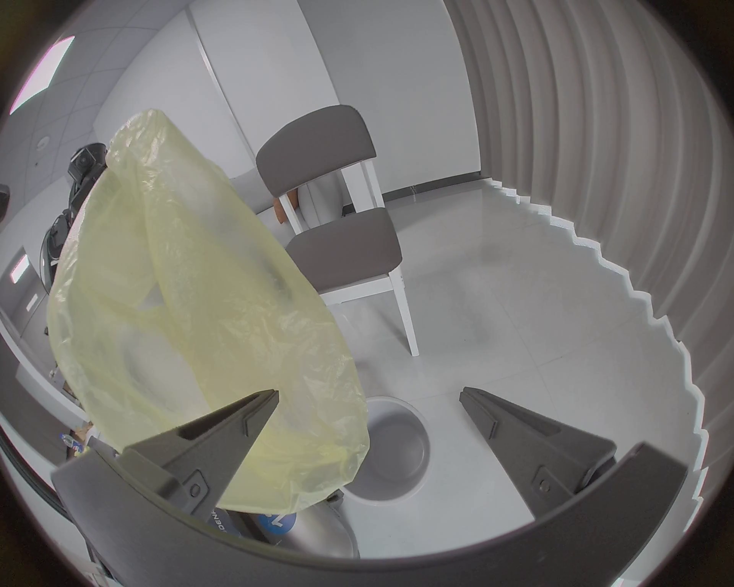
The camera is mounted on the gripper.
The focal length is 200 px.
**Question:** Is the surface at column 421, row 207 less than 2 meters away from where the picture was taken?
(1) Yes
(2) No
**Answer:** 1

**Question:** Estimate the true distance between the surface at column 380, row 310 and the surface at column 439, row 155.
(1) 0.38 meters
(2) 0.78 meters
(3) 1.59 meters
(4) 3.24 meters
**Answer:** 3

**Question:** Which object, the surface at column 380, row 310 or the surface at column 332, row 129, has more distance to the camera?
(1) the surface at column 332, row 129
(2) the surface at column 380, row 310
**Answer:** 2

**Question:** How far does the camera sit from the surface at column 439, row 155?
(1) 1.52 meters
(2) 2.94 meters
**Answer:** 1

